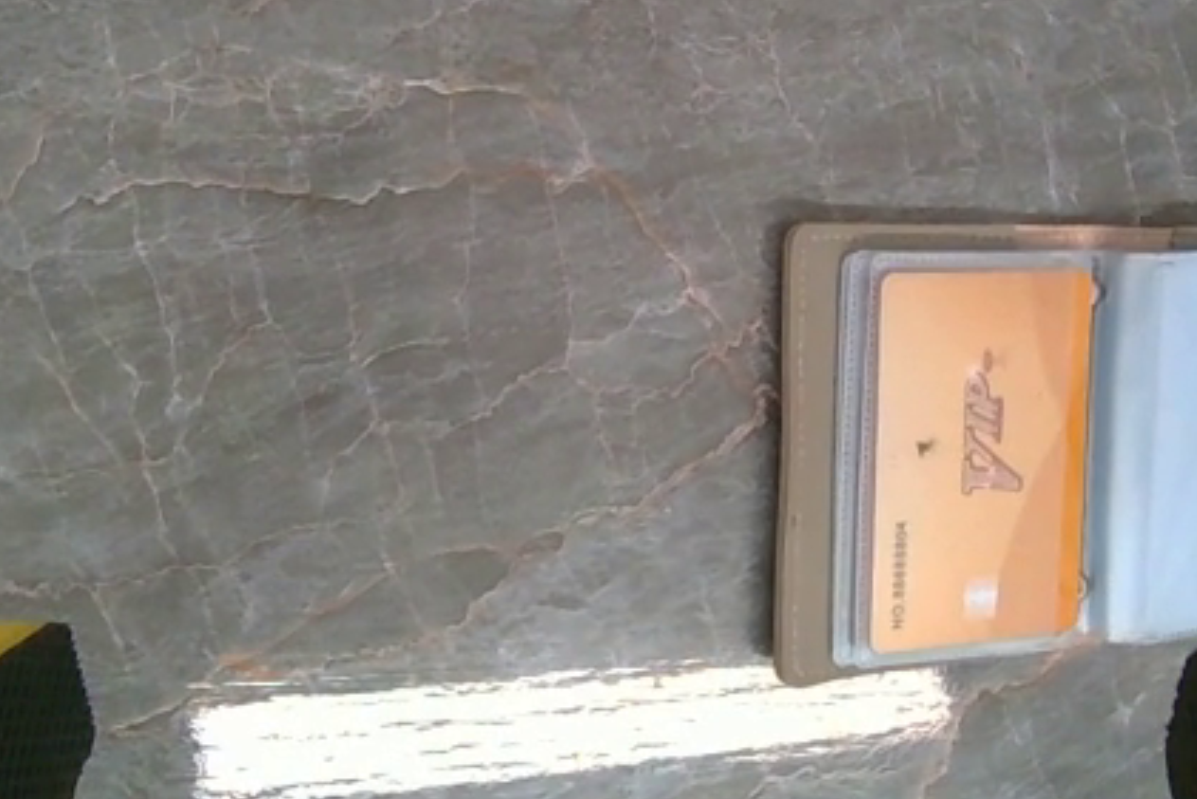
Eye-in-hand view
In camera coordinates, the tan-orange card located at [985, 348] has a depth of 252 mm.
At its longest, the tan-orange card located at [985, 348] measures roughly 85 mm.
